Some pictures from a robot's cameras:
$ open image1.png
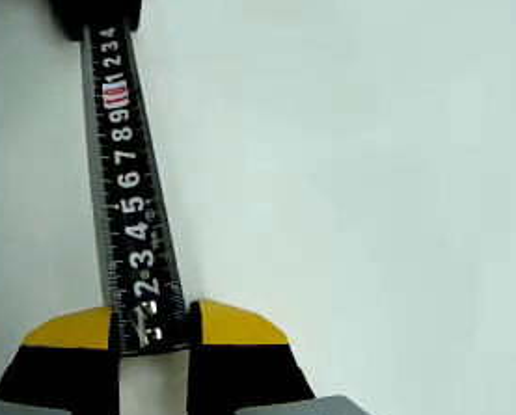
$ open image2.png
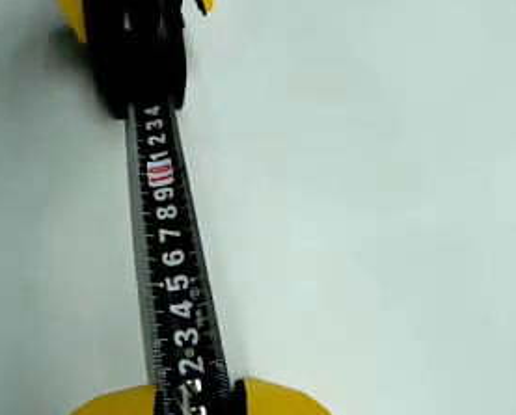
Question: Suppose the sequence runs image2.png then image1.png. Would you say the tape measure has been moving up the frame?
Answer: yes

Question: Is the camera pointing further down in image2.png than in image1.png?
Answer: no

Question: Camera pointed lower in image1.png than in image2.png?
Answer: yes

